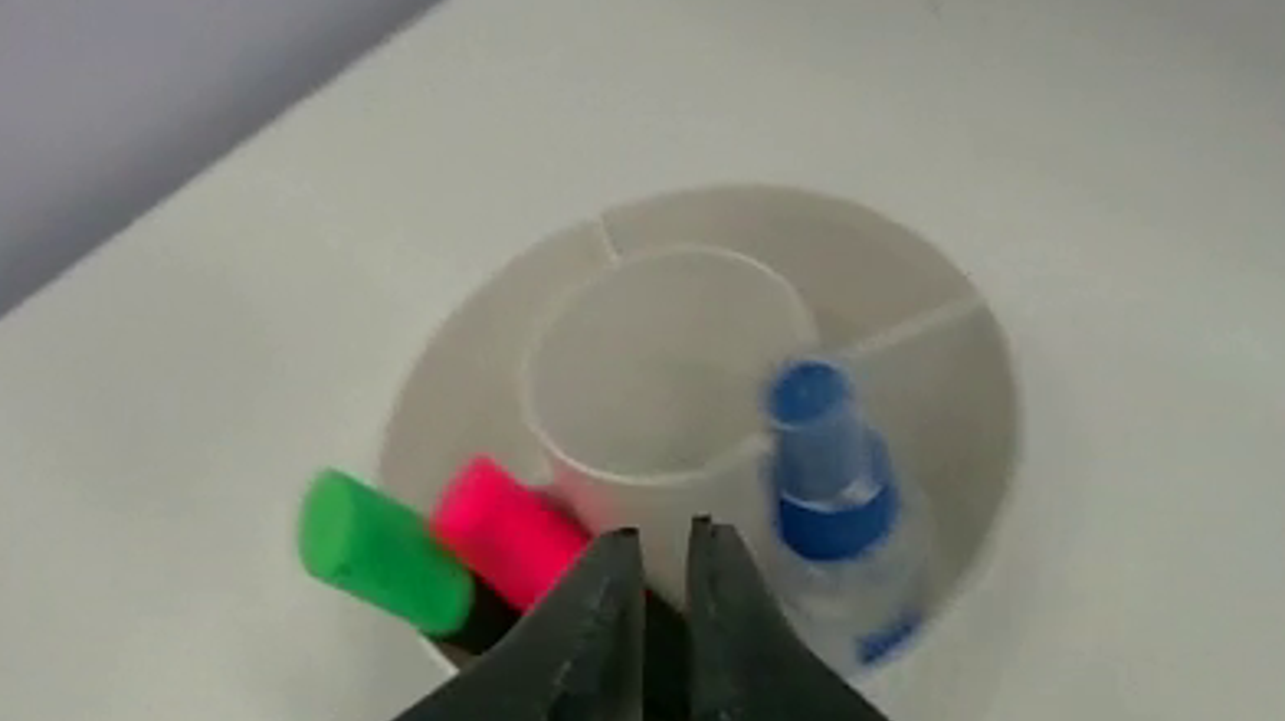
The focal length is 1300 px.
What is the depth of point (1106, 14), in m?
0.476
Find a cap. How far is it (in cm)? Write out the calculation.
Position in the image: (365, 545)
Opposite edges: (365, 599), (410, 508)
Size in the image = √((410 - 365)² + (599 - 508)²) = 102 px
Real size ≈ 1.9 cm
Distance = focal length × real size / size in the image = 1300 × 1.9 / 102 = 24.2 cm
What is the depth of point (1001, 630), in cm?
34.1
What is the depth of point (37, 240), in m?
0.510
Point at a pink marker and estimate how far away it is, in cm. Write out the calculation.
Position in the image: (490, 519)
Opposite edges: (473, 569), (536, 493)
Size in the image = √((536 - 473)² + (569 - 493)²) = 99 px
Real size ≈ 2.0 cm
Distance = focal length × real size / size in the image = 1300 × 2.0 / 99 = 26.3 cm
